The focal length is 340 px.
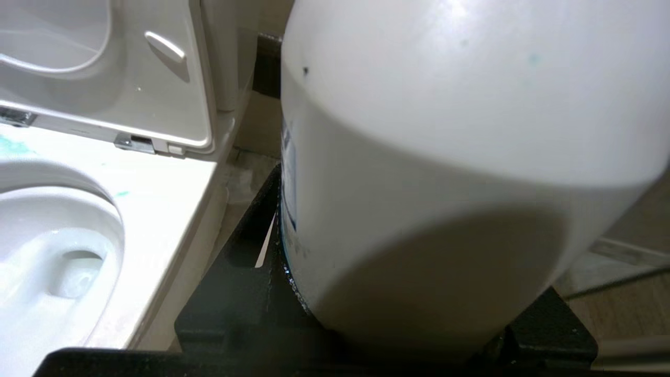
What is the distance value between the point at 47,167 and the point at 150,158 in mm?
129

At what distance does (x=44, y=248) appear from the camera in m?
0.535

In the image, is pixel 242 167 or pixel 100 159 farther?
pixel 242 167

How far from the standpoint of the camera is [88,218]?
508 millimetres

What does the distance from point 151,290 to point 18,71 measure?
0.295 m

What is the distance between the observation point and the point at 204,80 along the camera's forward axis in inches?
15.58

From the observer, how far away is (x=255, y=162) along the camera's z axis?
1.070m

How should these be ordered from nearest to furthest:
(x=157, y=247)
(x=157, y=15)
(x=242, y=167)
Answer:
(x=157, y=15), (x=157, y=247), (x=242, y=167)

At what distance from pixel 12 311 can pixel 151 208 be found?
0.276 meters

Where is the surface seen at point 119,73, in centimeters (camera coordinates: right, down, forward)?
(-24.8, -13.0, 38.2)

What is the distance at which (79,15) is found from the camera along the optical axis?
0.358m

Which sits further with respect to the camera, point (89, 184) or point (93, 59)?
point (89, 184)

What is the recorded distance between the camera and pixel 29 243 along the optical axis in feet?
1.698

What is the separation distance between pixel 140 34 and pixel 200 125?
12.2 cm

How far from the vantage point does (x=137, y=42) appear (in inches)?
13.98

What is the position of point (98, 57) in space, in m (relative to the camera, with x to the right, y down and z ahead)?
(-0.257, -0.139, 0.361)

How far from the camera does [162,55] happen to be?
0.366 meters

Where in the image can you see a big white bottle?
(445, 156)
